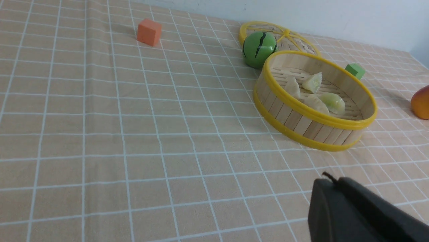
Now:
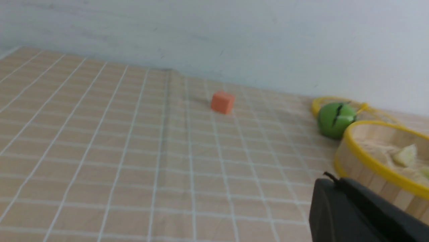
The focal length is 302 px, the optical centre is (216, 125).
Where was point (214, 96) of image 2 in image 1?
[140, 25]
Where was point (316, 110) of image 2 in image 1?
[242, 38]
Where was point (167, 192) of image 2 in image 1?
[97, 137]
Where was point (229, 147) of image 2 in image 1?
[157, 83]
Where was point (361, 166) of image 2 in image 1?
[273, 100]
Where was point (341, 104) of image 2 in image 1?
[264, 33]
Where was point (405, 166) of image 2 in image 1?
[311, 92]
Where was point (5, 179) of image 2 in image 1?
out of view
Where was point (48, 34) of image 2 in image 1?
out of view
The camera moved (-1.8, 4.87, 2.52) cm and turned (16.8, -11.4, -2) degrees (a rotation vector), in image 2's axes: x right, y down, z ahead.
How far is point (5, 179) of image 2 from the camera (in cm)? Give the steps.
Same point in image 1: out of view, so can't triangulate
Depth by eye ≈ 33.6 cm
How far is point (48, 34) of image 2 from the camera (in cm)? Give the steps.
Same point in image 1: out of view, so can't triangulate
Depth by eye ≈ 70.8 cm
